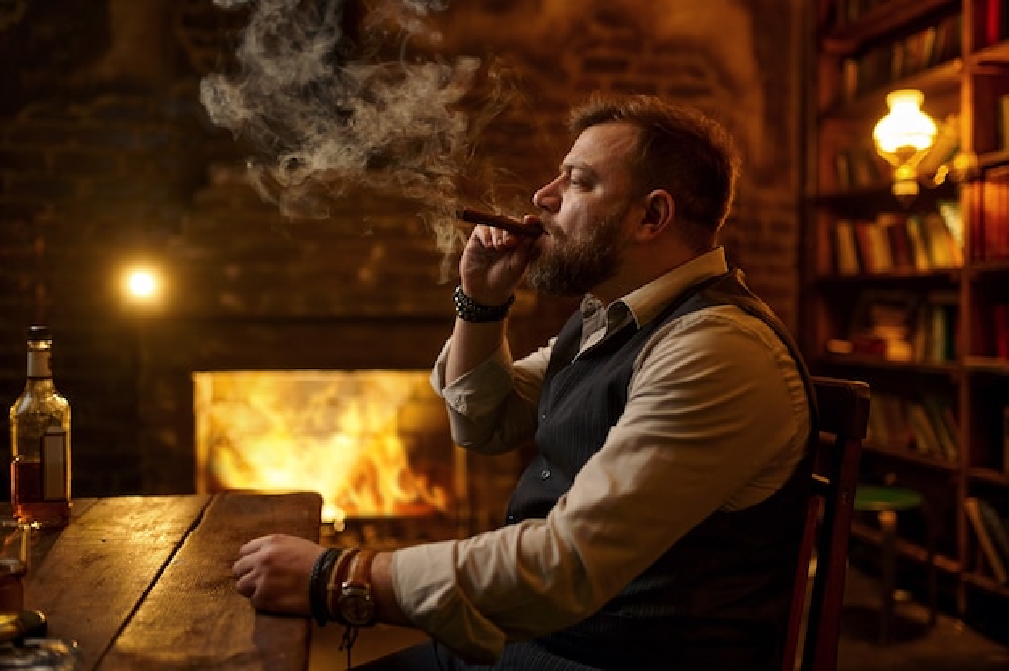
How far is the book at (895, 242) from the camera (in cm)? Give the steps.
Edge pixels: (890, 213), (901, 271)
Actual span ~ 25.1 cm
Apparent span = sqrt((901 - 890)**2 + (271 - 213)**2) = 59 px
Focal length ~ 960 px
Distance = focal length * actual span / apparent span = 960 * 25.1 / 59 = 408.4 cm
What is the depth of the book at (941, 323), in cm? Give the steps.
Edge pixels: (939, 291), (939, 364)
Actual span ~ 29.1 cm
Apparent span = 364 - 291 = 73 px
Distance = focal length * actual span / apparent span = 960 * 29.1 / 73 = 382.7 cm
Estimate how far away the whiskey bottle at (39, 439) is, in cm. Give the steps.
Edge pixels: (40, 325), (39, 528)
Actual span ~ 33.9 cm
Apparent span = sqrt((40 - 39)**2 + (528 - 325)**2) = 203 px
Distance = focal length * actual span / apparent span = 960 * 33.9 / 203 = 160.3 cm
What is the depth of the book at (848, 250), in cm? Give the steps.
Edge pixels: (842, 219), (849, 274)
Actual span ~ 25.1 cm
Apparent span = sqrt((849 - 842)**2 + (274 - 219)**2) = 55 px
Distance = focal length * actual span / apparent span = 960 * 25.1 / 55 = 438.1 cm
